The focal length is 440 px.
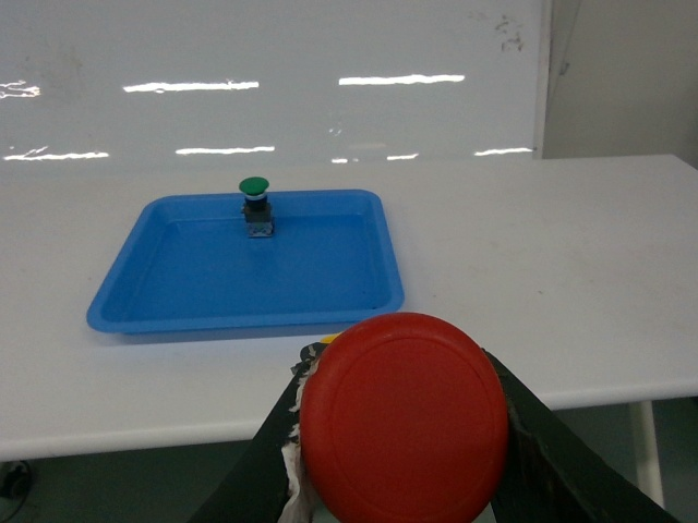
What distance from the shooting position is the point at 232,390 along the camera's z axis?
0.420 meters

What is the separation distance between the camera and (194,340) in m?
0.465

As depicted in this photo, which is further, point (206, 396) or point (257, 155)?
point (257, 155)

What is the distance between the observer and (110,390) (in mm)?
419

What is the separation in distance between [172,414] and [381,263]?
0.273m

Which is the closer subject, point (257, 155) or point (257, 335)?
point (257, 335)

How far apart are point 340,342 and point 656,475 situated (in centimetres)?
108.4

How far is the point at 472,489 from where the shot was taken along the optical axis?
0.070m

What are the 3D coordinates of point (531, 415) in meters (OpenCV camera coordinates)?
(0.028, 0.023, 0.072)

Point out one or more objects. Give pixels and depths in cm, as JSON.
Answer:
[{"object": "red button", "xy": [404, 430], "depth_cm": 7.0}]

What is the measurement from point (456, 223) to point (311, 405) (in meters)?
0.593

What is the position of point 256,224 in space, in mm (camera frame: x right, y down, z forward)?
(-136, -68, 583)

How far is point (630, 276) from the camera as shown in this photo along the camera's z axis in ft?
1.843

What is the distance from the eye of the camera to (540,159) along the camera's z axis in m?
0.813

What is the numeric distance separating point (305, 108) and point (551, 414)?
0.754 meters

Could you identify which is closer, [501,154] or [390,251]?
[390,251]

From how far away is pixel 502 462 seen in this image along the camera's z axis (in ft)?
0.237

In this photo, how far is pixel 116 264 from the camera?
513 mm
